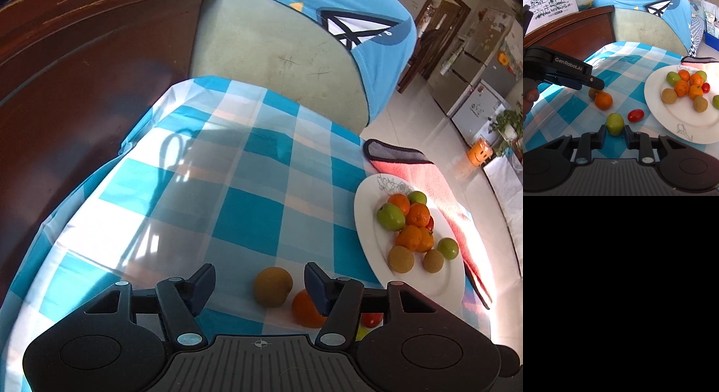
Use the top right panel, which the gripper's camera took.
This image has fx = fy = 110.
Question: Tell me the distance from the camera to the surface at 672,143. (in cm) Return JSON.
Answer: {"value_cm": 7.6}

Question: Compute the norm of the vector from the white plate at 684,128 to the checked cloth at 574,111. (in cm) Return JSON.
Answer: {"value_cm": 20.3}

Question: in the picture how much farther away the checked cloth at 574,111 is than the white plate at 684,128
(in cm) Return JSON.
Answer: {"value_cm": 7.0}

